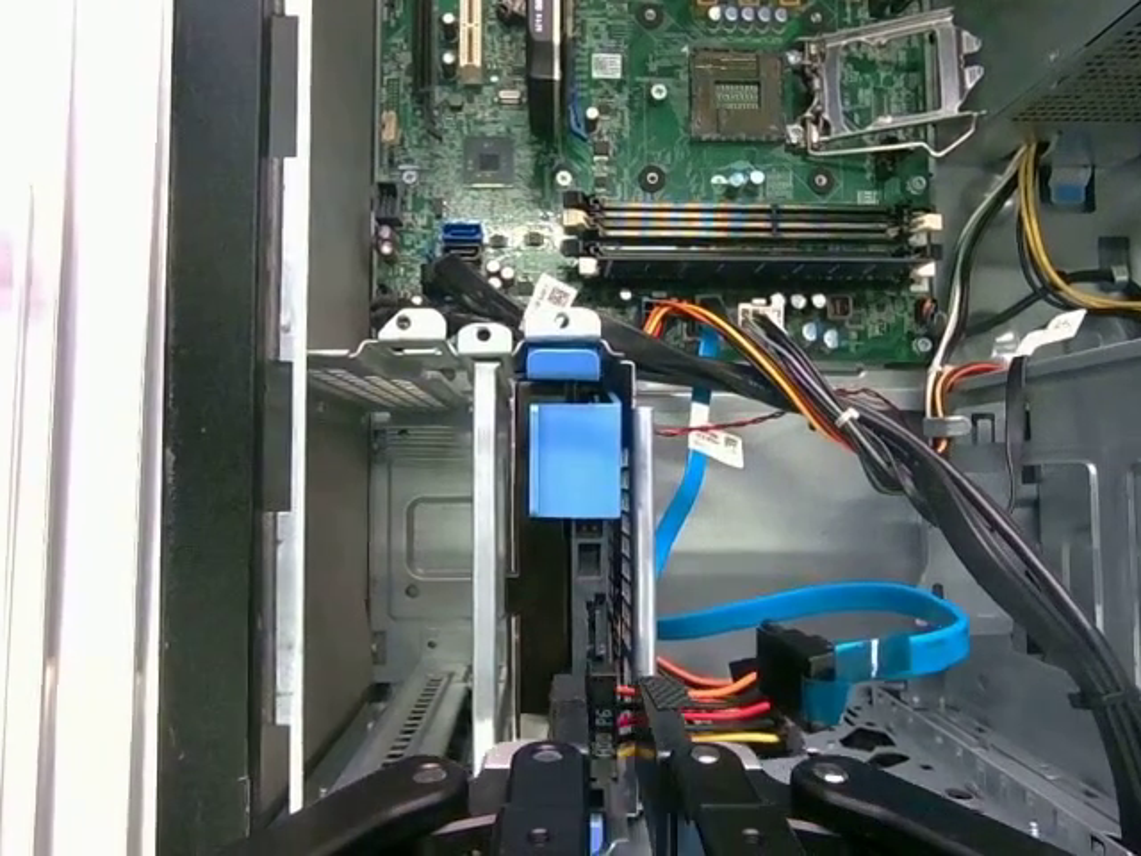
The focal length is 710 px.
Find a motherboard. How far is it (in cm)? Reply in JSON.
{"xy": [714, 125], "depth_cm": 30.9}
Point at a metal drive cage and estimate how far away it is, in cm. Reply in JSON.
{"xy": [419, 537], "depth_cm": 31.2}
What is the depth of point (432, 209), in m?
0.304
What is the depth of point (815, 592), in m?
0.193
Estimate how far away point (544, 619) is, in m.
0.164
